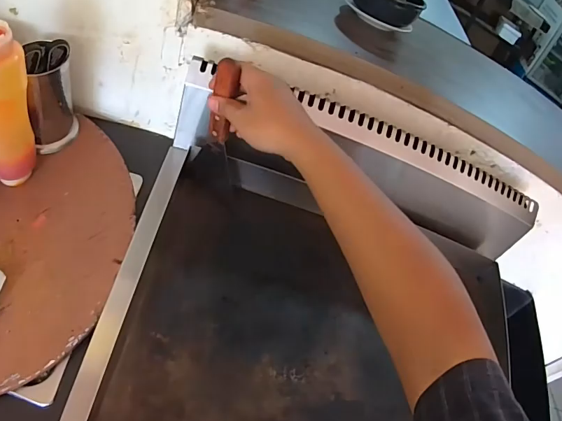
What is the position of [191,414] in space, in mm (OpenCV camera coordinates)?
(-89, 222, 424)

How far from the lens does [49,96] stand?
0.57 m

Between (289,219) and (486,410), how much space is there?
41.0 centimetres

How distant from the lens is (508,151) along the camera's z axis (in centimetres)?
65.5

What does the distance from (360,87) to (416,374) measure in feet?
1.49

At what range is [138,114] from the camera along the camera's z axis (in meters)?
0.72

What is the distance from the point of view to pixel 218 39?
0.60 metres

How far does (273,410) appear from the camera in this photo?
0.46 metres

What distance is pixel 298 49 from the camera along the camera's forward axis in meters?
0.60

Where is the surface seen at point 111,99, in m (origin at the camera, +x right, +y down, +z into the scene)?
(-0.287, -0.201, 0.700)

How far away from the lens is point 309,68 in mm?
623

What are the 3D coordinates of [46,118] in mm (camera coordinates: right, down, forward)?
(-357, -154, 591)

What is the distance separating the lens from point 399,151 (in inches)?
23.69

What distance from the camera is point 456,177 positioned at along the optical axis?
0.62m

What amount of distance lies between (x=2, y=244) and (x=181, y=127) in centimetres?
31.5
